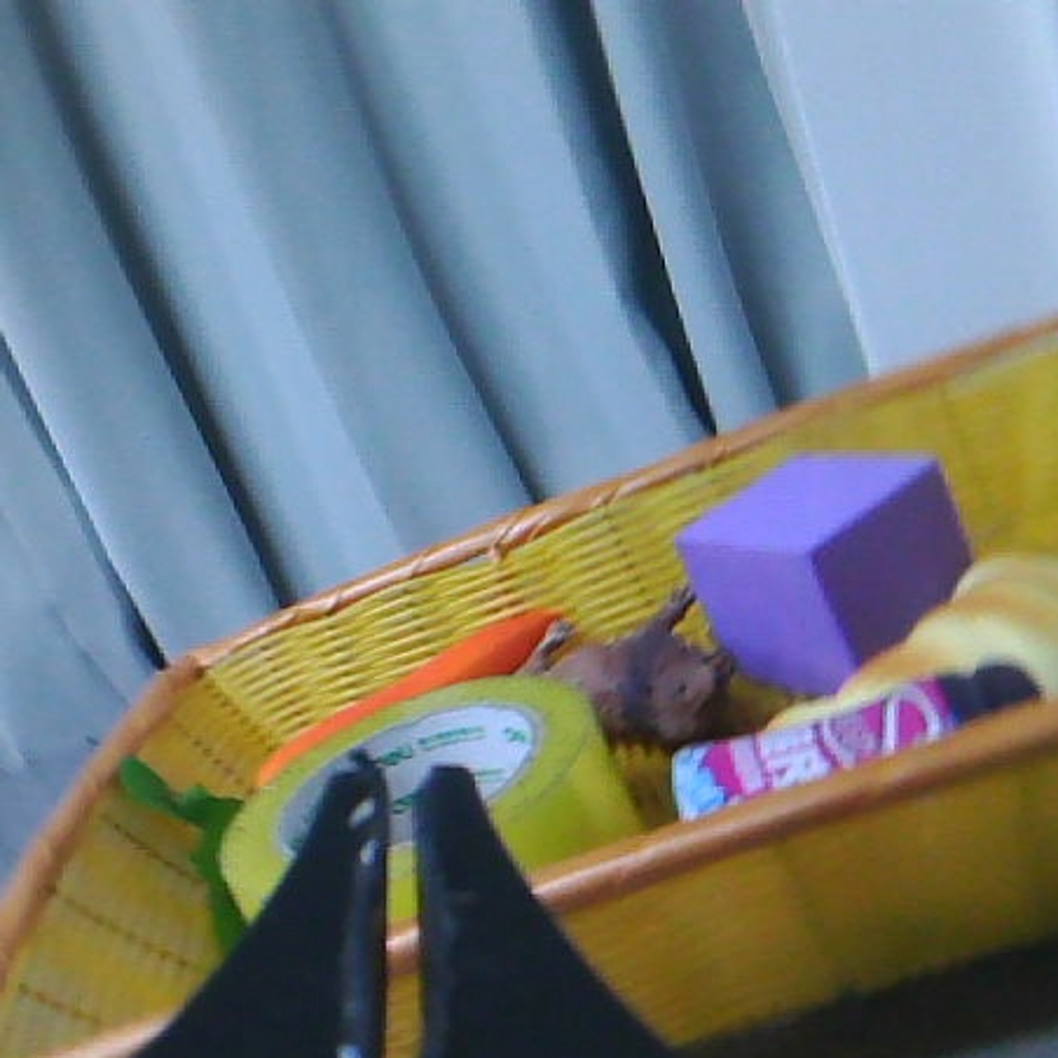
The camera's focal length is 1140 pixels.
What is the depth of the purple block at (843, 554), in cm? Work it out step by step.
Real size ≈ 8.4 cm
Endpoints: (717, 634), (946, 489)
Size in pixels = √((946 − 717)² + (634 − 489)²) = 271 px
Depth = focal length × real size / size in pixels = 1140 × 8.4 / 271 = 35.3 cm
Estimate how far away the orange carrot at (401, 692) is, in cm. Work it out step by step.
Real size ≈ 11.4 cm
Endpoints: (276, 750), (549, 626)
Size in pixels = √((549 − 276)² + (750 − 626)²) = 300 px
Depth = focal length × real size / size in pixels = 1140 × 11.4 / 300 = 43.3 cm
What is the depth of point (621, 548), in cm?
45.7
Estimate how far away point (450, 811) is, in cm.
9.9
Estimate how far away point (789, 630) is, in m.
0.359
